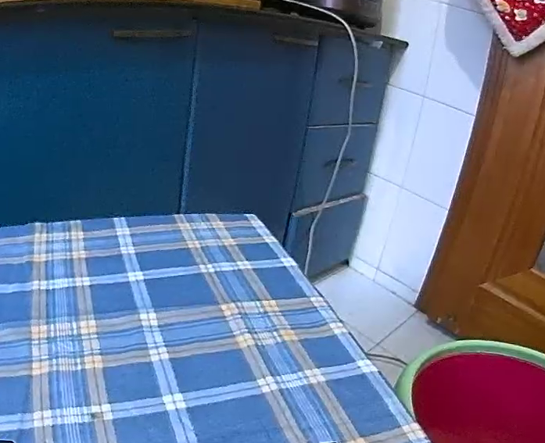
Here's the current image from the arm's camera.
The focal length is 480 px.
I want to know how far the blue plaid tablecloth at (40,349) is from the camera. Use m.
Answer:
Looks like 0.309 m.
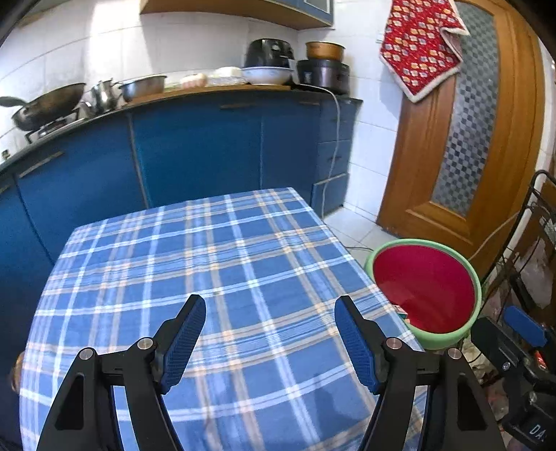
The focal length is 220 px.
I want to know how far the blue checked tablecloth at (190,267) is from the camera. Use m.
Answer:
Looks like 0.310 m.
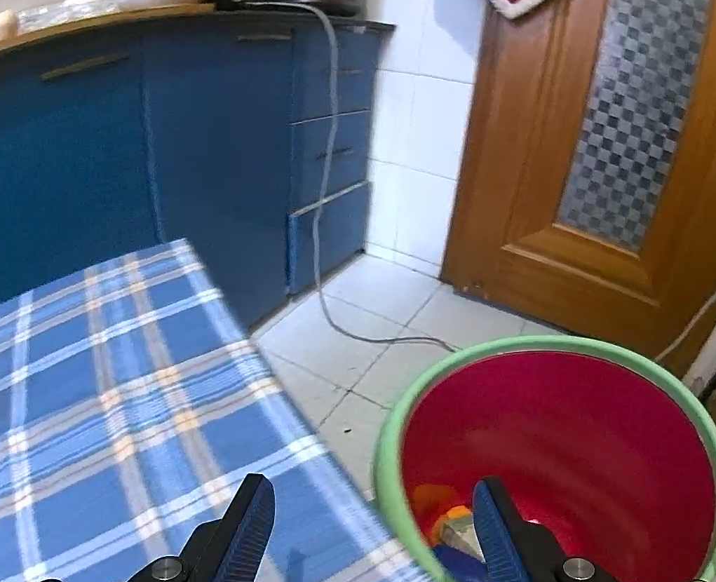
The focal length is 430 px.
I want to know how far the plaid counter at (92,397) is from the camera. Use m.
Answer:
Looks like 0.218 m.
